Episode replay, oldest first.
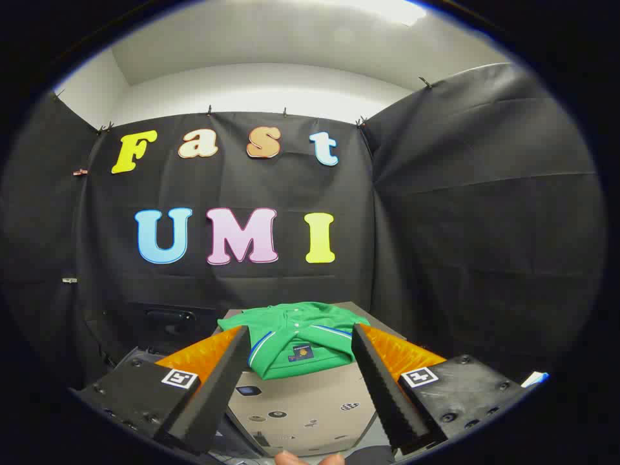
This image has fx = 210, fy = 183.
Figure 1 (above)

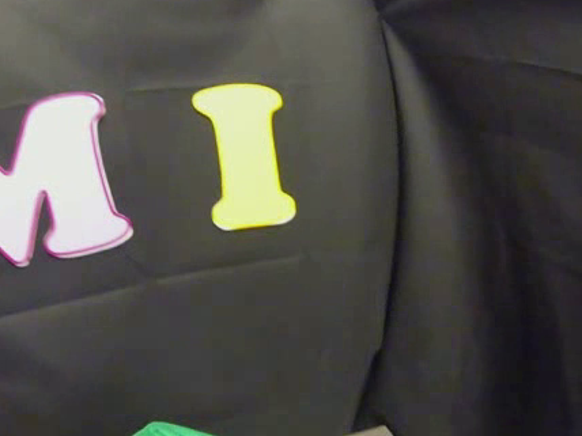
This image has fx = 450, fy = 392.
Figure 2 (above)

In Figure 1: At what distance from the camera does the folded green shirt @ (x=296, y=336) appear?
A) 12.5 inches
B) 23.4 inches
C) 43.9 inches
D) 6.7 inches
A
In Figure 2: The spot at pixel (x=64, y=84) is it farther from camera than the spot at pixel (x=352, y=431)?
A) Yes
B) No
B
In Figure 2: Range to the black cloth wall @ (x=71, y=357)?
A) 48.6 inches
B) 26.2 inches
B
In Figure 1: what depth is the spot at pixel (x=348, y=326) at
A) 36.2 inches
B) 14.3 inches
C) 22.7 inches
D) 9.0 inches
B
